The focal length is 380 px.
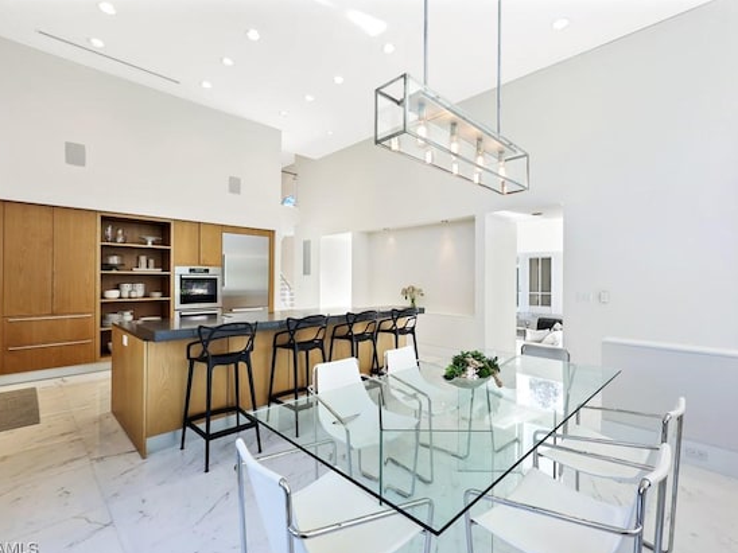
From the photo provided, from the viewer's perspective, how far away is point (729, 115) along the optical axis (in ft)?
11.8

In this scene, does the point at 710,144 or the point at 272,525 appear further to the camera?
the point at 710,144

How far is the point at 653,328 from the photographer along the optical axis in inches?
158

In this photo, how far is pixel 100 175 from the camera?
5.01m

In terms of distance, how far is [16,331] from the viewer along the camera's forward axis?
4.46 metres

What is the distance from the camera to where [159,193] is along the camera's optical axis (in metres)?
5.50

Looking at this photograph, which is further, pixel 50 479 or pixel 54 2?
pixel 54 2

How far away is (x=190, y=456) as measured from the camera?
2863 mm

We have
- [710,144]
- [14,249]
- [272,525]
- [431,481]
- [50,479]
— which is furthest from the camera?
[14,249]

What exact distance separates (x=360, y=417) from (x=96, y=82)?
18.4 ft

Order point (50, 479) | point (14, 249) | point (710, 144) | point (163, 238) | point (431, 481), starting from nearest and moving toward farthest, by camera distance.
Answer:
point (431, 481)
point (50, 479)
point (710, 144)
point (14, 249)
point (163, 238)

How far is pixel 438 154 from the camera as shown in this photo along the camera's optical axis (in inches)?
99.7

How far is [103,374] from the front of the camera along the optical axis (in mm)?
5055

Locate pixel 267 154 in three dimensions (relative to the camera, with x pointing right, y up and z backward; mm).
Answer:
(-1790, 2167, -6703)

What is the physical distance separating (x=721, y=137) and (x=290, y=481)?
497 cm

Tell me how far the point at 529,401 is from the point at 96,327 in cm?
532

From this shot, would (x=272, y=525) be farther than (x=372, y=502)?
No

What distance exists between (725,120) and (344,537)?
4.89 metres

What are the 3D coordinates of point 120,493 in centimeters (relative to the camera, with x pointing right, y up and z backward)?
(-156, -136, -239)

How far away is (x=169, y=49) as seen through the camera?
4.45 metres

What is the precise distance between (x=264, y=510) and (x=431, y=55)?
4844 millimetres

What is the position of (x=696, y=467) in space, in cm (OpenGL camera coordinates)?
(239, -139, -269)

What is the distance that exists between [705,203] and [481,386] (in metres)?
3.30
